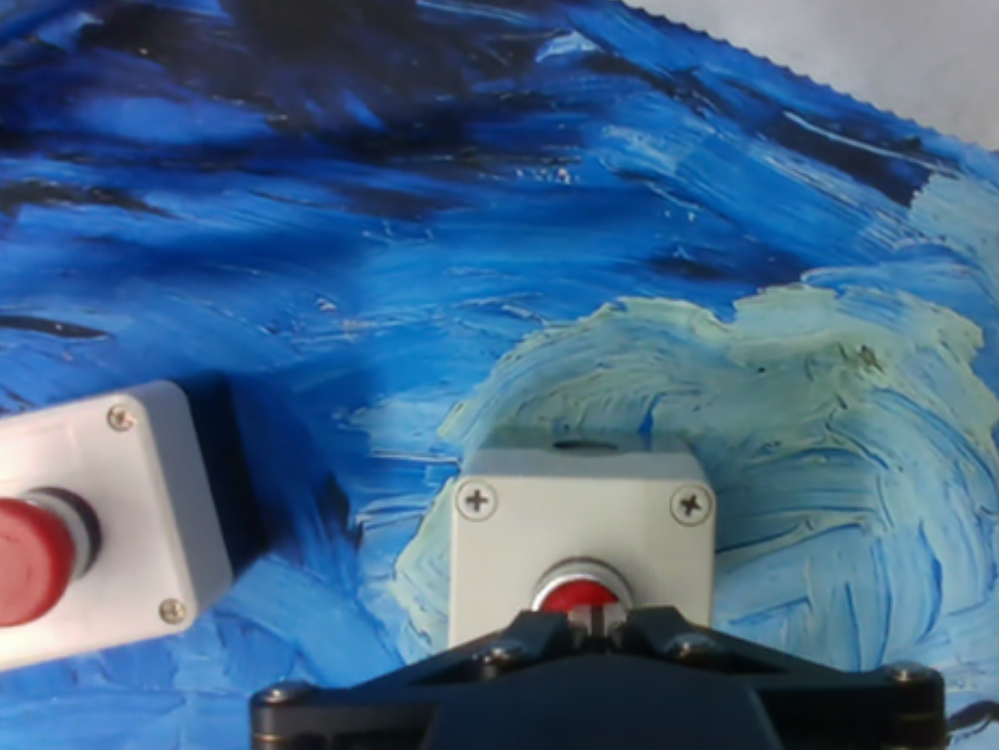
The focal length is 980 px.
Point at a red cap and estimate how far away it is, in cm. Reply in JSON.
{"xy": [5, 547], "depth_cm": 25.6}
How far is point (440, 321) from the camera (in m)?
0.346
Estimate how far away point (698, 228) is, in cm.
34.6
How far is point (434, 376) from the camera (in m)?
0.348
